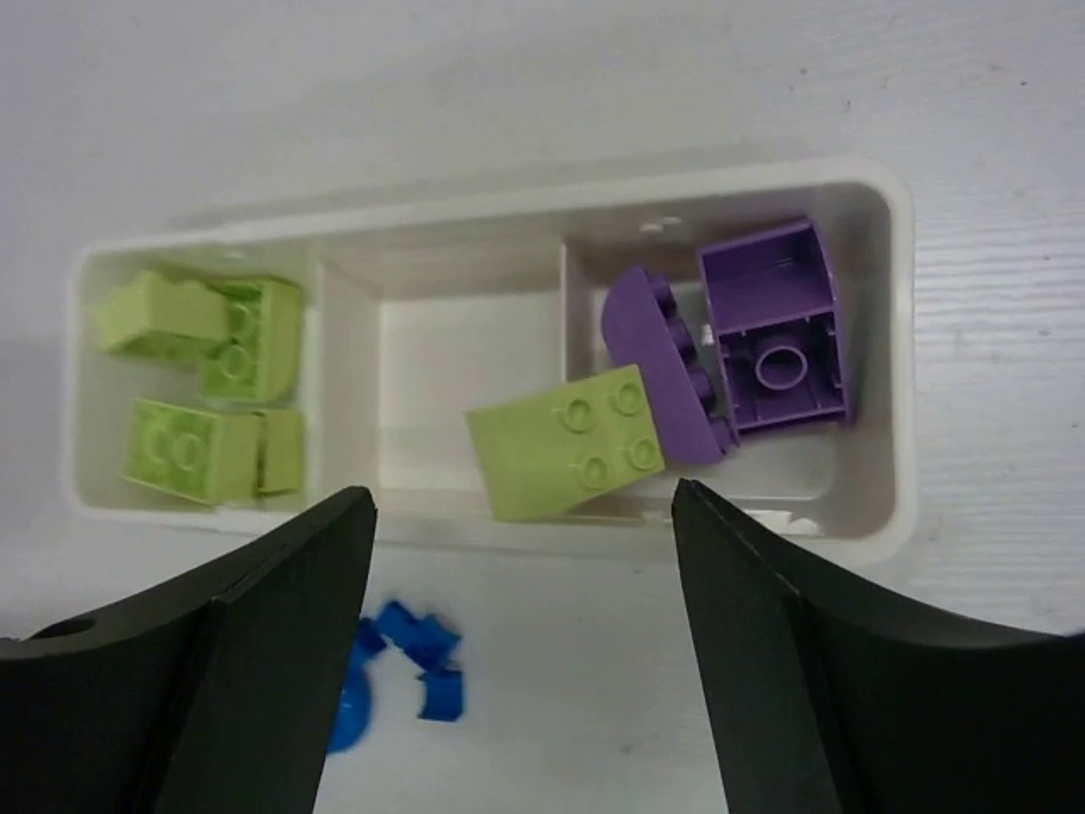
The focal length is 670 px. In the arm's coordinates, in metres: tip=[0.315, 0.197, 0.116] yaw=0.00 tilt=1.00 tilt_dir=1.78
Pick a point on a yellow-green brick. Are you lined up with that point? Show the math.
Yellow-green brick: pixel (567, 445)
Spot straight below the gripper: (563, 494)
Offset right in the picture ≈ 0.002 m
Offset up in the picture ≈ 0.013 m
Picture right, in the arm's axes = (cos(yaw), sin(yaw)) = (cos(0.00), sin(0.00)) = (1.000, 0.000)
Picture up, in the arm's axes = (-sin(yaw), cos(yaw)) = (0.000, 1.000)
Move = offset right × picture right + offset up × picture up = 0.002 × (1.000, 0.000) + 0.013 × (0.000, 1.000) = (0.002, 0.013) m
Target = tip + move = (0.315, 0.197) + (0.002, 0.013) = (0.317, 0.210) m
Length of the move = √(0.002² + 0.013²) = 0.013 m
Lined up (within 0.02 m)? 0.013 < 0.02, so yes
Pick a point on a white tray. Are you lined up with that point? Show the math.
White tray: pixel (450, 306)
Spot straight below the gripper: (563, 494)
Offset right in the picture ≈ -0.059 m
Offset up in the picture ≈ 0.069 m
Picture right, in the arm's axes = (cos(yaw), sin(yaw)) = (cos(0.00), sin(0.00)) = (1.000, 0.000)
Picture up, in the arm's axes = (-sin(yaw), cos(yaw)) = (0.000, 1.000)
Move = offset right × picture right + offset up × picture up = -0.059 × (1.000, 0.000) + 0.069 × (0.000, 1.000) = (-0.059, 0.069) m
Target = tip + move = (0.315, 0.197) + (-0.059, 0.069) = (0.256, 0.266) m
Length of the move = √((-0.059)² + 0.069²) = 0.091 m
Lined up (within 0.02 m)? 0.091 ≥ 0.02, so no
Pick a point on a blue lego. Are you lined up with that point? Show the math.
Blue lego: pixel (443, 704)
Spot straight below the gripper: (563, 494)
Offset right in the picture ≈ -0.066 m
Offset up in the picture ≈ -0.079 m
Picture right, in the arm's axes = (cos(yaw), sin(yaw)) = (cos(0.00), sin(0.00)) = (1.000, 0.000)
Picture up, in the arm's axes = (-sin(yaw), cos(yaw)) = (0.000, 1.000)
Move = offset right × picture right + offset up × picture up = -0.066 × (1.000, 0.000) + (-0.079) × (0.000, 1.000) = (-0.066, -0.079) m
Target = tip + move = (0.315, 0.197) + (-0.066, -0.079) = (0.249, 0.118) m
Length of the move = √((-0.066)² + (-0.079)²) = 0.103 m
Lined up (within 0.02 m)? 0.103 ≥ 0.02, so no
